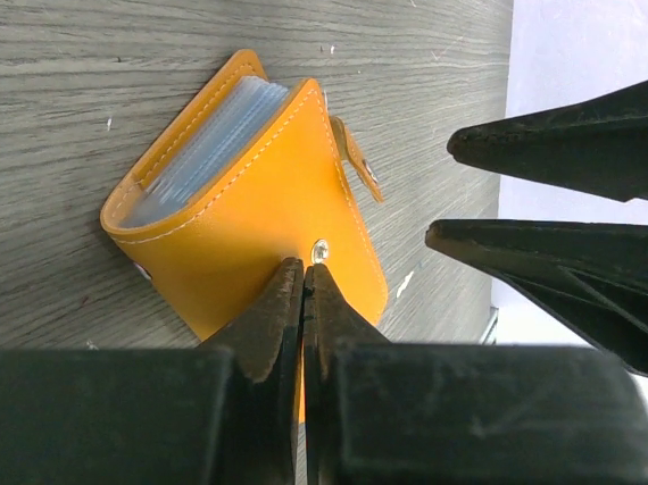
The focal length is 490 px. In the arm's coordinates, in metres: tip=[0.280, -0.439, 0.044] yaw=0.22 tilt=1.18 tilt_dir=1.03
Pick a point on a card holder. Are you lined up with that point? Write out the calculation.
Card holder: at (273, 211)
Going straight down, the gripper lands at: (299, 274)
Offset right in the image ≈ -0.015 m
Offset up in the image ≈ 0.021 m
Image right, in the arm's axes = (cos(yaw), sin(yaw)) = (cos(0.22), sin(0.22)) = (0.976, 0.218)
Image up, in the arm's axes = (-sin(yaw), cos(yaw)) = (-0.218, 0.976)
Move = offset right * image right + offset up * image up = -0.015 * (0.976, 0.218) + 0.021 * (-0.218, 0.976) = (-0.019, 0.017) m
Goal = tip + move = (0.280, -0.439) + (-0.019, 0.017) = (0.261, -0.422) m
Distance to move = sqrt((-0.019)^2 + 0.017^2) = 0.025 m
Lined up (within 0.02 m)? 0.025 >= 0.02, so no
